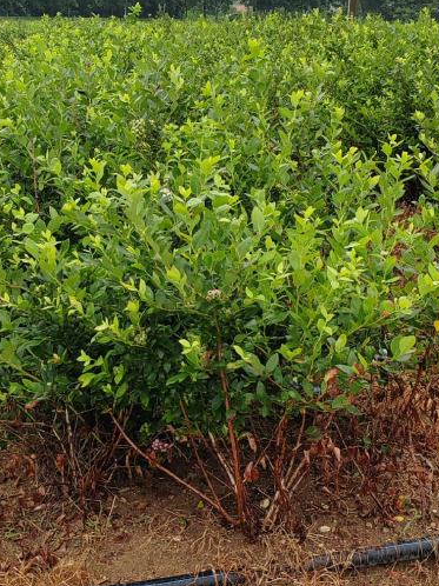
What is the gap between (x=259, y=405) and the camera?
2.52 meters

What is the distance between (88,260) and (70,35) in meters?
5.35

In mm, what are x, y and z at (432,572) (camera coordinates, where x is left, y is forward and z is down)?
(-671, 2423, 882)

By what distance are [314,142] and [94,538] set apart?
2.65 meters

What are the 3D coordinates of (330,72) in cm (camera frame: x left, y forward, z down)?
(-76, 530, -153)

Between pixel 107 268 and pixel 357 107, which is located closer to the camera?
pixel 107 268

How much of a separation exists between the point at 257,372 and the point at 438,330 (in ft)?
2.18

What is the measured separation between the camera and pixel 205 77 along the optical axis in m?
5.42

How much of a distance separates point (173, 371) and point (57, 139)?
1568mm

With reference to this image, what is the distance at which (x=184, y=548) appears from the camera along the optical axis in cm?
246

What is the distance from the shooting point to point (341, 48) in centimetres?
775

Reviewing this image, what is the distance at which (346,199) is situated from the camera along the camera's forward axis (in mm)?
2792

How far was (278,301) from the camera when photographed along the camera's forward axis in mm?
2375

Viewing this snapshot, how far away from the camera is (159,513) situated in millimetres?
2631

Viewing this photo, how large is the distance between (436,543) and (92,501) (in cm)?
116

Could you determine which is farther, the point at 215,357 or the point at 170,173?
the point at 170,173

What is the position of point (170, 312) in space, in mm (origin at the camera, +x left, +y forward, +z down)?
(153, 2318, 59)

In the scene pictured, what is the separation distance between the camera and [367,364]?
2.41m

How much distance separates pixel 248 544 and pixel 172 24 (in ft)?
32.0

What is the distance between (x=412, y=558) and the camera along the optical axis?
243 centimetres

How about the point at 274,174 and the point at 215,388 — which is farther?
the point at 274,174

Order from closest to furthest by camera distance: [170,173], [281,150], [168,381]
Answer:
[168,381] < [170,173] < [281,150]

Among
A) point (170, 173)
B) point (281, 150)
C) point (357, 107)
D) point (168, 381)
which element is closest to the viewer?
point (168, 381)
